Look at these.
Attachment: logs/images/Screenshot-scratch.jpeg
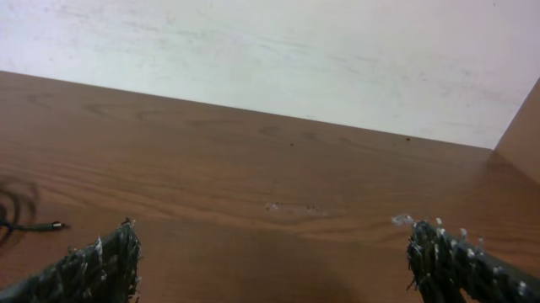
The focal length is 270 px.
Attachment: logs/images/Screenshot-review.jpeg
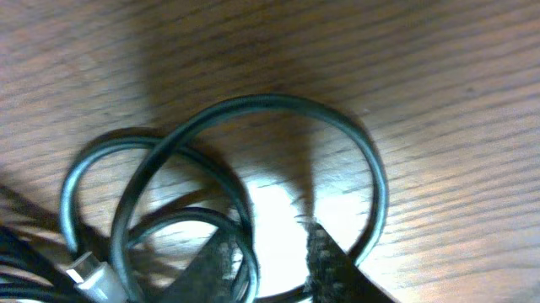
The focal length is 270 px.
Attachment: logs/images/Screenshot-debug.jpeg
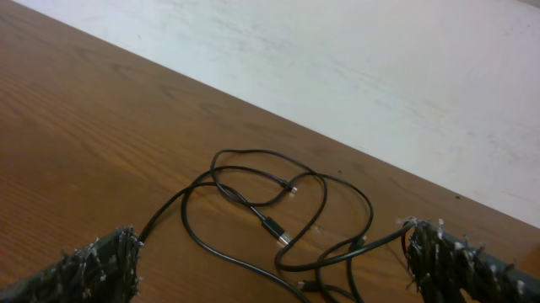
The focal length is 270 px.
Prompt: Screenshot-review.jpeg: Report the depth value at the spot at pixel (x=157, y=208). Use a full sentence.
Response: The spot at pixel (x=157, y=208) has a depth from the camera of 9.5 cm.

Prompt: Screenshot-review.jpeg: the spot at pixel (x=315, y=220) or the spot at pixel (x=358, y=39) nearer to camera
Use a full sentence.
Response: The nearer to the camera, of the spot at pixel (x=315, y=220) and the spot at pixel (x=358, y=39), is the spot at pixel (x=358, y=39).

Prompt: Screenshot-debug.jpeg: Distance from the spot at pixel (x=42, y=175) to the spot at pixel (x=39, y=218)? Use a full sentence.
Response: The distance separating the spot at pixel (x=39, y=218) and the spot at pixel (x=42, y=175) is roughly 5.8 cm.

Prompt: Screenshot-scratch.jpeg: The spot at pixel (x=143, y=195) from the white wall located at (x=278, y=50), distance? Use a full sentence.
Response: The white wall located at (x=278, y=50) lies at a distance from the spot at pixel (x=143, y=195) of about 36.7 cm.

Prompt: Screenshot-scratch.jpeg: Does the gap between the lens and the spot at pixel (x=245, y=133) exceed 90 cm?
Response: no

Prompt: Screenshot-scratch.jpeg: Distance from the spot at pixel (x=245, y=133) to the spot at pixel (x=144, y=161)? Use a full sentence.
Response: The spot at pixel (x=144, y=161) and the spot at pixel (x=245, y=133) are 18.5 cm apart.

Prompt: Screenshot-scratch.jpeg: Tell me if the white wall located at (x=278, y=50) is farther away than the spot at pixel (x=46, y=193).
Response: yes

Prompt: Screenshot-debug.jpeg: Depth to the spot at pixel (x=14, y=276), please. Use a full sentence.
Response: Relative to the camera, the spot at pixel (x=14, y=276) sits at a depth of 20.3 cm.

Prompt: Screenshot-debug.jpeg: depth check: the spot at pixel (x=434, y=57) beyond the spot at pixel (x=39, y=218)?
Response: yes

